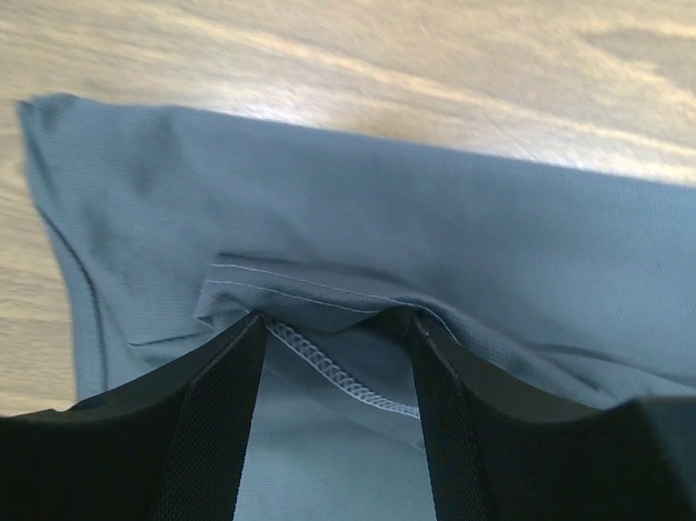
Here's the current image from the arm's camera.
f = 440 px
Point 241,393 is at a depth of 11.9 cm.
Comparing how far point 628,50 and point 364,503 are from the camera, the farther is point 364,503.
From where the picture was taken, point 78,114 is about 14.9 cm away.
Judging by eye, point 520,128 is 15.6 cm from the camera.
The range from the camera to point 575,306 is 16.5 cm.
Point 204,258 lies at roughly 15.9 cm from the camera.
